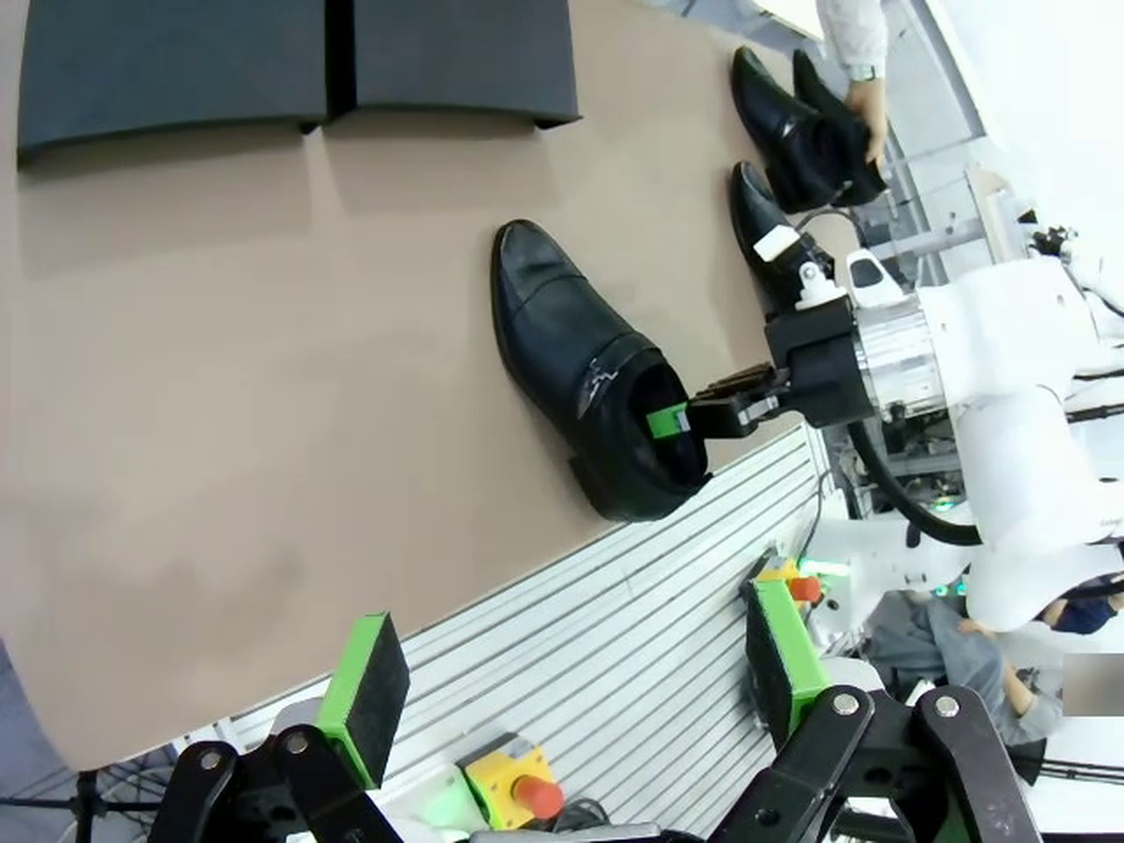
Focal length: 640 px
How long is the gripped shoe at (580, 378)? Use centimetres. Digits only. 26.8
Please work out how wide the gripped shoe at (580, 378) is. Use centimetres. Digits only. 10.3
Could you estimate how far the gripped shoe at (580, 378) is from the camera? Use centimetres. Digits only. 48.8
